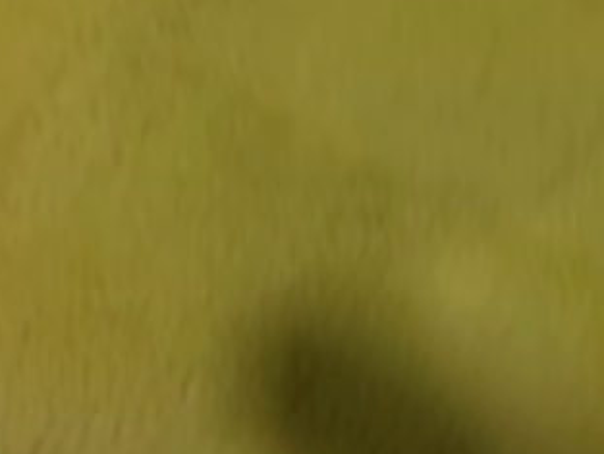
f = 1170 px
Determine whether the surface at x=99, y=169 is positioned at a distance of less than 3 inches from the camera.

No

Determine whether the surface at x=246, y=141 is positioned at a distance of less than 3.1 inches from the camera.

No

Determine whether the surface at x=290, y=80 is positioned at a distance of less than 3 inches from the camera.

No

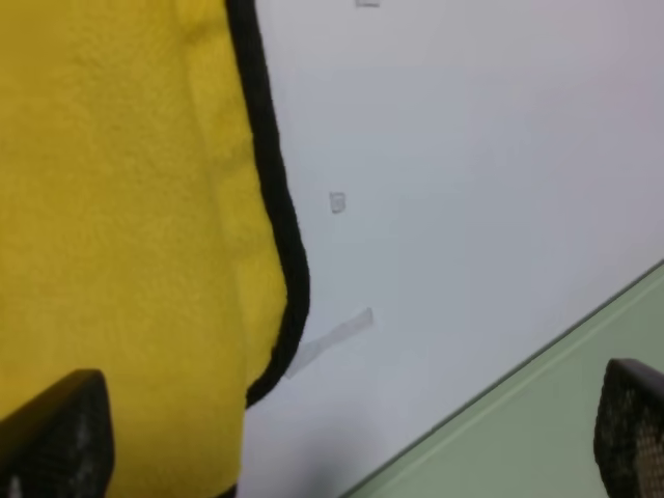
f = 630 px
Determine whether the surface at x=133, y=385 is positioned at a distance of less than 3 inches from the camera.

No

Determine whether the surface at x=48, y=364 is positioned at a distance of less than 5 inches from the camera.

No

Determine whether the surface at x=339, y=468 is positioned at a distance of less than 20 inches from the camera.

Yes

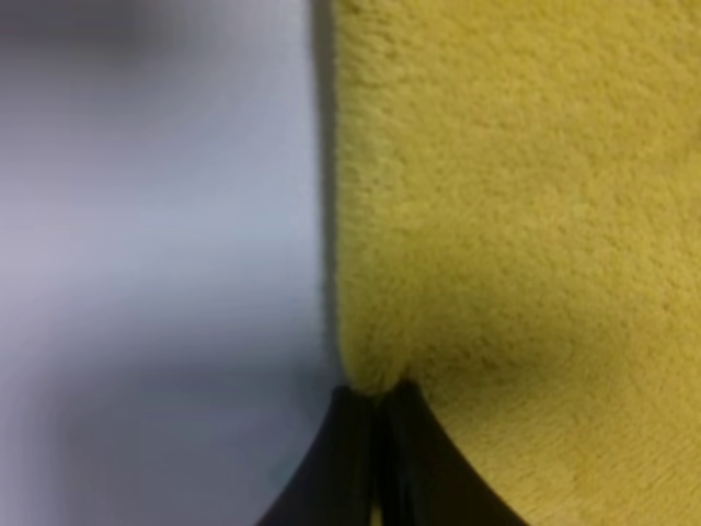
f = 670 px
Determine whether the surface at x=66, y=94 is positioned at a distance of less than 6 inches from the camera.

Yes

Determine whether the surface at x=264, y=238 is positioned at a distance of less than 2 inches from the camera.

No

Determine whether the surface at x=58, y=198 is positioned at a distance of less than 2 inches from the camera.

No

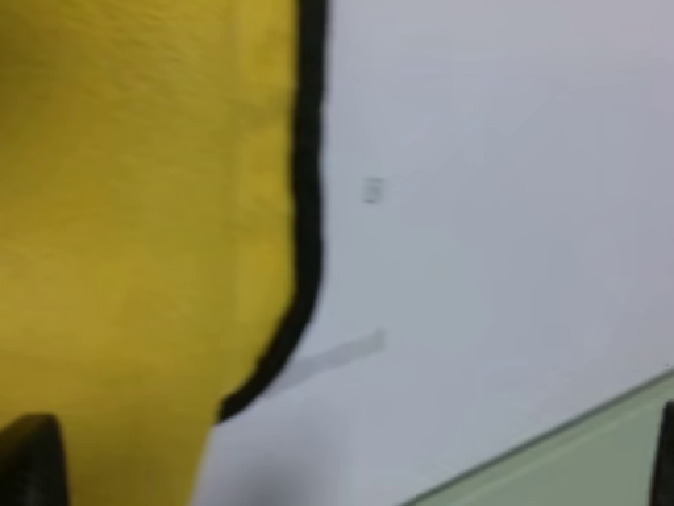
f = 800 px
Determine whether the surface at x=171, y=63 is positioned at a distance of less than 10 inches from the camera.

Yes

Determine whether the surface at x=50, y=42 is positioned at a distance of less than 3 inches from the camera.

No

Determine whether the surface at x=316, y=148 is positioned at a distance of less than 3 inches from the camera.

No

